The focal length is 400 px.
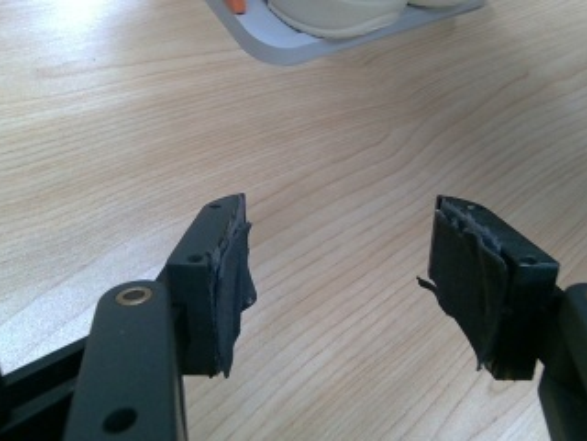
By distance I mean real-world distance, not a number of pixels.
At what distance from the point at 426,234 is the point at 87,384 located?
17.5 cm

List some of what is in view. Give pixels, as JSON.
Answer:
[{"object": "pale shoe", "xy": [334, 15]}]

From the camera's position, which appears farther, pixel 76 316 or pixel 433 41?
pixel 433 41

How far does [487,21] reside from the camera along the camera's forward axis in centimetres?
31.5

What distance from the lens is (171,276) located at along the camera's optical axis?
0.243 feet

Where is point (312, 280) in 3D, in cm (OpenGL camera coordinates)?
(0.8, -2.6, -17.1)

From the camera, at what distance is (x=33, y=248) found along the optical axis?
5.72 inches

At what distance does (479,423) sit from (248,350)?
10.2cm

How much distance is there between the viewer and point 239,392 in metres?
0.143

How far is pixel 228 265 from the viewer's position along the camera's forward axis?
8.6 cm

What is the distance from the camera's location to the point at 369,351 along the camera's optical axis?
6.45 inches

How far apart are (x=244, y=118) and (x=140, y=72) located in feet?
0.180

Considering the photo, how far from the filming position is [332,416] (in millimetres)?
148

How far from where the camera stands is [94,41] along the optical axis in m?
0.195

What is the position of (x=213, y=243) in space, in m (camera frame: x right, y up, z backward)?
(-0.016, -0.005, -0.081)

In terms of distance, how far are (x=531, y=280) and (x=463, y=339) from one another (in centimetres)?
12.2

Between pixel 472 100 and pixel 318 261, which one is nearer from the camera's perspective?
pixel 318 261

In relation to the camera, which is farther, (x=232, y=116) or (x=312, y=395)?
(x=232, y=116)
